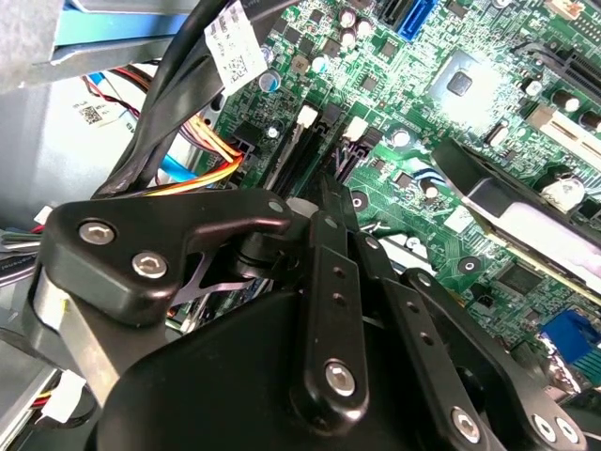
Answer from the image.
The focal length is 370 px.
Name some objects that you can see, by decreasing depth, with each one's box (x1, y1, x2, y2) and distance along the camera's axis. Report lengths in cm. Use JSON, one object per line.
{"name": "white cable label", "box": [34, 206, 53, 226], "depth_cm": 22.6}
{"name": "blue slot connector", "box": [542, 310, 601, 386], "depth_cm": 20.4}
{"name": "black memory slot", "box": [271, 129, 323, 198], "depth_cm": 17.7}
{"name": "white cable label", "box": [41, 370, 85, 424], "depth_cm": 16.9}
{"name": "green circuit board", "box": [213, 0, 601, 348], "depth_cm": 16.3}
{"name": "orange yellow wire", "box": [145, 156, 242, 196], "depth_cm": 15.1}
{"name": "black memory slot", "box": [545, 50, 601, 105], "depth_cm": 15.0}
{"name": "orange yellow wire", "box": [184, 121, 233, 163], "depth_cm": 14.2}
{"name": "white cable label", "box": [72, 99, 122, 128], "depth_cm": 13.6}
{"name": "orange yellow wire", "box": [189, 116, 241, 157], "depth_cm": 13.5}
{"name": "black cable bundle", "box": [95, 0, 299, 197], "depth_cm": 10.5}
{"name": "white cable label", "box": [205, 0, 268, 96], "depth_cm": 9.5}

